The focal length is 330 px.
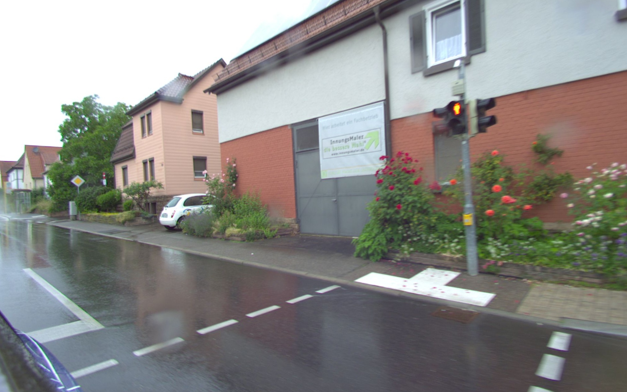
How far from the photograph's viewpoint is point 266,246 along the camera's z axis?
9.36m

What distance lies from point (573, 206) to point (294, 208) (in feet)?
25.3

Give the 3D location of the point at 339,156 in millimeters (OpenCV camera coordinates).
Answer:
(804, -1165, 10148)

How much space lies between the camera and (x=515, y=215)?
5582 mm

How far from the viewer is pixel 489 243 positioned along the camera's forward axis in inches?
252

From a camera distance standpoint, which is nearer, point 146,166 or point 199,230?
point 199,230

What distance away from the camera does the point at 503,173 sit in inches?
246

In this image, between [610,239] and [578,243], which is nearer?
[610,239]

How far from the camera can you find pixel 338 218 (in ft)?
33.7

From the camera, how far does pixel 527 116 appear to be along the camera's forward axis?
22.5 ft

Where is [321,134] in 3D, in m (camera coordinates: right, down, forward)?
(0.26, -1.93, 10.60)

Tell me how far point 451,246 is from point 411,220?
89 centimetres

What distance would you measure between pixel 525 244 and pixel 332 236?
18.1 ft

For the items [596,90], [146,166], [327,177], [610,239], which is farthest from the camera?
[146,166]

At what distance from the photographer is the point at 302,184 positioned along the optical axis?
11300mm

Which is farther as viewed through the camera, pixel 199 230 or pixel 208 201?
pixel 208 201

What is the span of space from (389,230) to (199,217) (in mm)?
7433

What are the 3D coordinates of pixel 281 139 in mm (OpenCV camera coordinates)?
(-1159, -1993, 11937)

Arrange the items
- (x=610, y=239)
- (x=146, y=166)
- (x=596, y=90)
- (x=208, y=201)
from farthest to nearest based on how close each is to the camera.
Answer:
(x=146, y=166), (x=208, y=201), (x=596, y=90), (x=610, y=239)

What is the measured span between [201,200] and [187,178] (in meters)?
7.78

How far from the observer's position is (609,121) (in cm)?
605

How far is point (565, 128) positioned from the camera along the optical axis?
6.52 metres

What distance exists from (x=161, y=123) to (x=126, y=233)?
700cm
